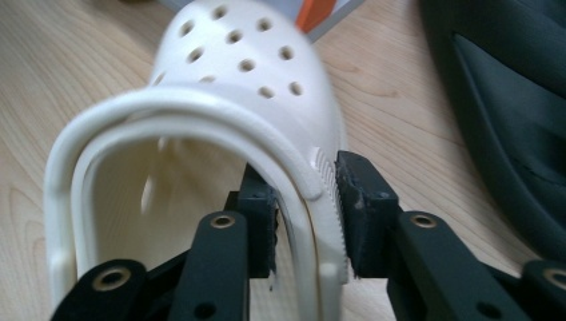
(1) From this vantage point, how far off is the point at 263,296? Measure in cm. Number only.
Solution: 14.6
(2) From this vantage point, how far off is the point at 51,179? Measure in cm. Number only.
Solution: 8.5
(3) From this vantage point, how far off is the point at 449,229? Measure in cm. Number only.
Solution: 6.8
(4) From this vantage point, how far off is the point at 371,209? Measure in cm. Number only.
Solution: 7.4
(5) From this vantage point, how far off is the point at 306,145? Measure in cm. Number only.
Solution: 8.4
(6) From this vantage point, how far off is the point at 335,79? Measure in cm. Number only.
Solution: 20.7
(7) What's the distance to the point at 475,106 from the camera position? Measure in cm. Number only.
Solution: 16.5
